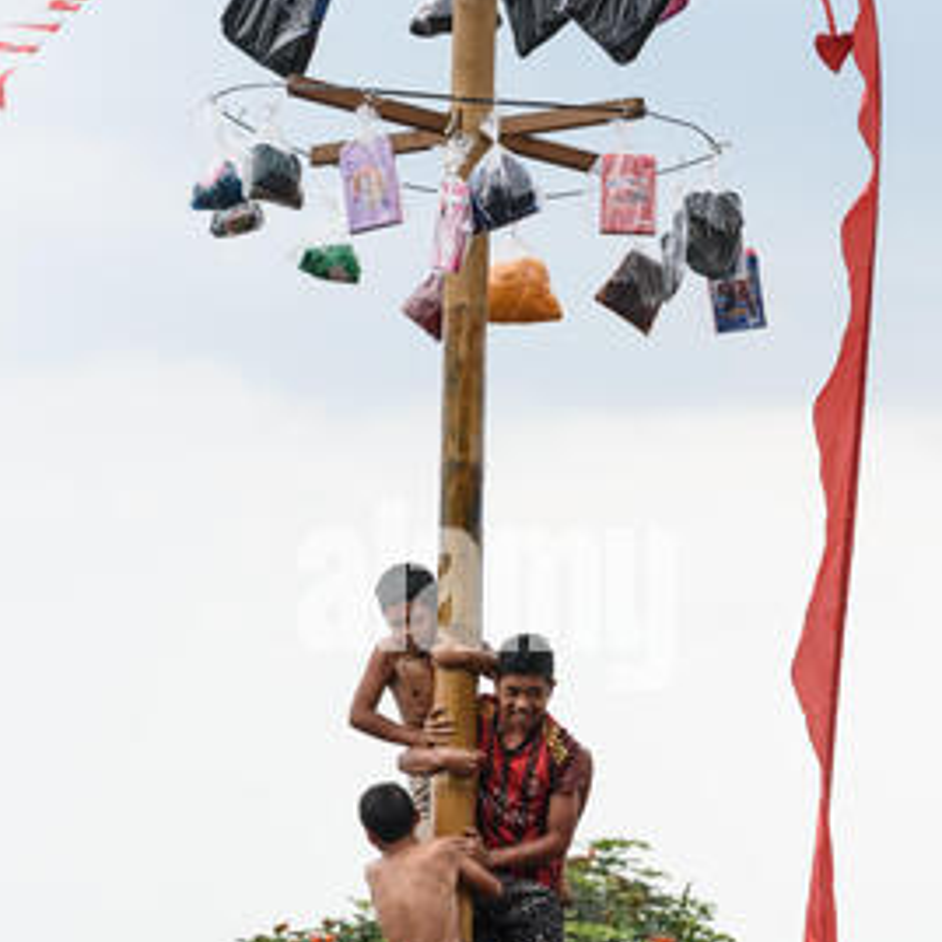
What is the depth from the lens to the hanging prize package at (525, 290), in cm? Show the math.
Edge pixels: (487, 306), (562, 307)
Physical size across the line of sight ≈ 29.9 cm
Size in the image = √((562 − 487)² + (307 − 306)²) = 75 px
Focal length ≈ 2530 px
Depth = focal length × physical size ÷ size in the image = 2530 × 29.9 ÷ 75 = 1008.6 cm
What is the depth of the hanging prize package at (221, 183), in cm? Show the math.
Edge pixels: (190, 199), (245, 199)
Physical size across the line of sight ≈ 22.4 cm
Size in the image = 245 − 190 = 55 px
Depth = focal length × physical size ÷ size in the image = 2530 × 22.4 ÷ 55 = 1030.4 cm
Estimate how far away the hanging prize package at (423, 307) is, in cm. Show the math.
Edge pixels: (433, 272), (431, 340)
Physical size across the line of sight ≈ 28.2 cm
Size in the image = √((433 − 431)² + (340 − 272)²) = 68 px
Depth = focal length × physical size ÷ size in the image = 2530 × 28.2 ÷ 68 = 1049.2 cm
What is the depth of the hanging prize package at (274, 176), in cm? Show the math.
Edge pixels: (274, 144), (274, 205)
Physical size across the line of sight ≈ 24.1 cm
Size in the image = 205 − 144 = 61 px
Depth = focal length × physical size ÷ size in the image = 2530 × 24.1 ÷ 61 = 999.6 cm
